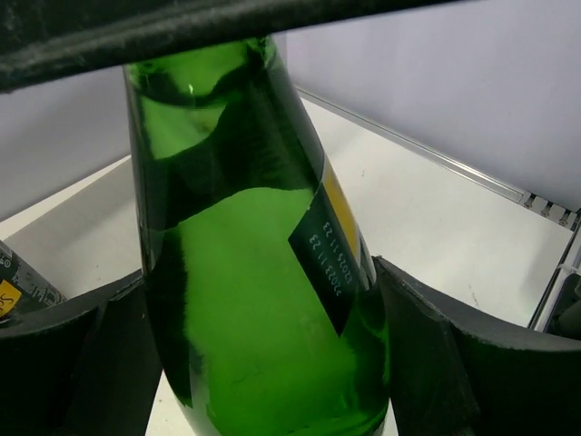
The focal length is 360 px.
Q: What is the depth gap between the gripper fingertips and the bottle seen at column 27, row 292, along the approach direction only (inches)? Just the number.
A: 3.0
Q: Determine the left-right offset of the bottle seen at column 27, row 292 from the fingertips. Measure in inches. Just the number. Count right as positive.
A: -9.7
